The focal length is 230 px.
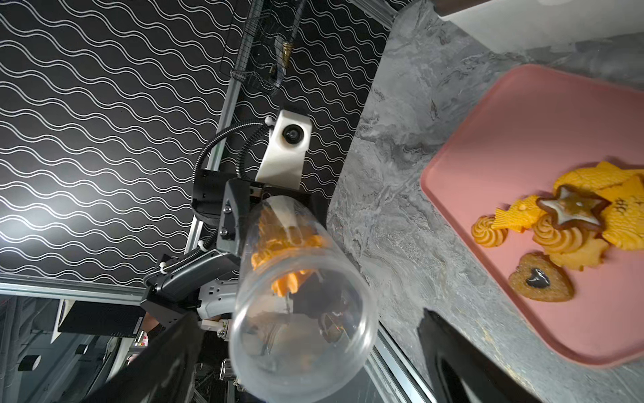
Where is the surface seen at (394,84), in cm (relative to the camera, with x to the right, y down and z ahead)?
(22.4, -28.4, 60.8)

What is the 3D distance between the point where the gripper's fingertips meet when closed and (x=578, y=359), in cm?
30.2

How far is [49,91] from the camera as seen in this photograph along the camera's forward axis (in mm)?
515

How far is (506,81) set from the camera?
1.129ft

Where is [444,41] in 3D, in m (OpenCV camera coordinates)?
(0.287, -0.314, 0.486)

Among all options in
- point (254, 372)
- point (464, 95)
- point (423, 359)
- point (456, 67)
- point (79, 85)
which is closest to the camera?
point (254, 372)

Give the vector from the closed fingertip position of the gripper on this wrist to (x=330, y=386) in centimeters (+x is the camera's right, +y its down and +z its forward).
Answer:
(0.7, 1.8, -0.7)

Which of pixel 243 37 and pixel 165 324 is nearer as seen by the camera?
pixel 165 324

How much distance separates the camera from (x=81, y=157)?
1.848 feet

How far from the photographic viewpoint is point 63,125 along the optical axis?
53.8cm

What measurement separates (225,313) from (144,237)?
381mm

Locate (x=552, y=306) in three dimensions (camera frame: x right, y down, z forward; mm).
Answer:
(262, 111, 245)

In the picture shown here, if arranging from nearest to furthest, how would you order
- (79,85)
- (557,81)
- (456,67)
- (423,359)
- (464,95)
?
1. (557,81)
2. (423,359)
3. (464,95)
4. (456,67)
5. (79,85)

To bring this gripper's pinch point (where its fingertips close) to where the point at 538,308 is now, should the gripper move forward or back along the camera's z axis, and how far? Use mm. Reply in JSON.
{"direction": "forward", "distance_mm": 158}

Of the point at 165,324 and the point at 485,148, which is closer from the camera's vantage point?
the point at 485,148

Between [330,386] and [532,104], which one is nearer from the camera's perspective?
[330,386]

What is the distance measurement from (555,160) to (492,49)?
0.197 m

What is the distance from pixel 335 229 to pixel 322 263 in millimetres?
618

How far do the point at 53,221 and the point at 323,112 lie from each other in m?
0.794

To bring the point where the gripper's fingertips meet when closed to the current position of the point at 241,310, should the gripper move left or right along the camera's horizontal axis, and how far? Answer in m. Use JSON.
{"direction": "left", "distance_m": 0.025}

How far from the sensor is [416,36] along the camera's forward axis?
57.5 centimetres

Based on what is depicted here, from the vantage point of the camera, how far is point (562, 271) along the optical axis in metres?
0.241

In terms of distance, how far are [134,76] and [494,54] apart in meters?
0.775

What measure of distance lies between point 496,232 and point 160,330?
0.584m

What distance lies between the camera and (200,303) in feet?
1.455

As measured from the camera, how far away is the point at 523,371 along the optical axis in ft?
0.834

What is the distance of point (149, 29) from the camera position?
550mm
